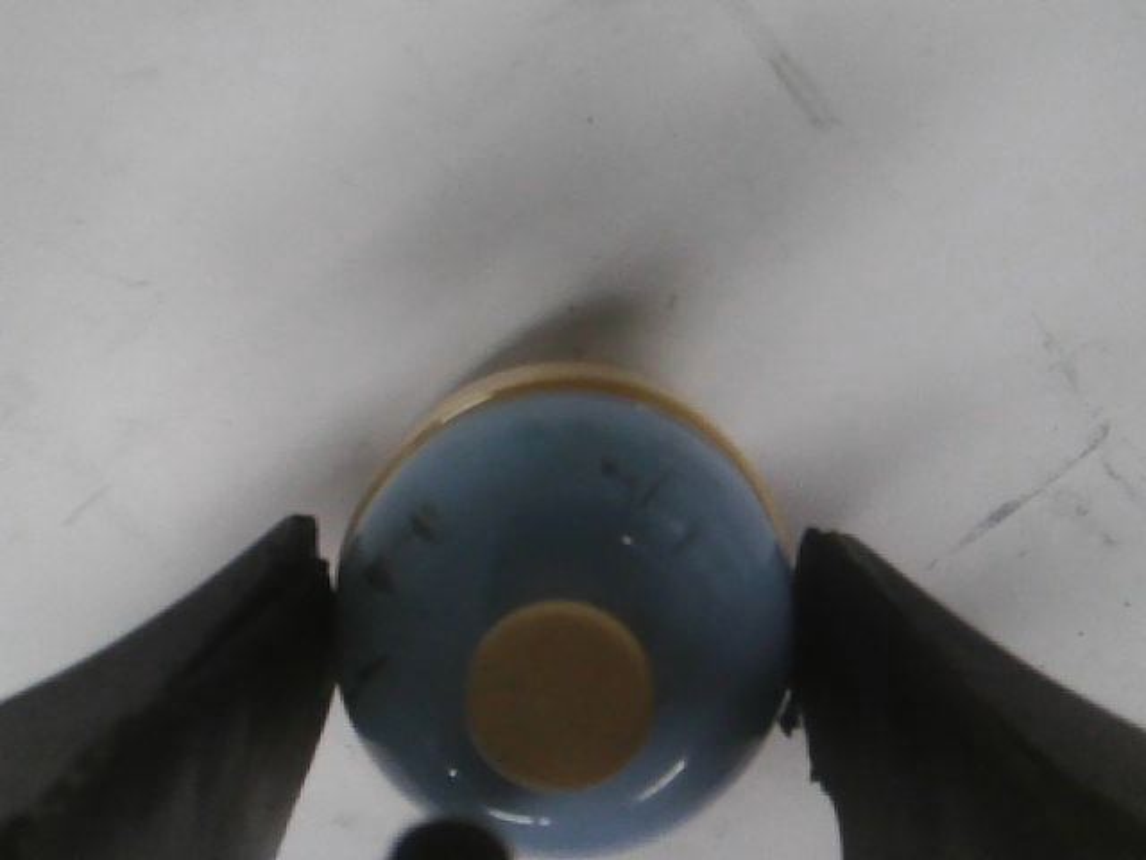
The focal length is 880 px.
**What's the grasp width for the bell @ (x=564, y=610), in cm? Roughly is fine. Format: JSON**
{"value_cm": 5}

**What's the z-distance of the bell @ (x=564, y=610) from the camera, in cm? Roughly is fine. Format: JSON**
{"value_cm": 9}

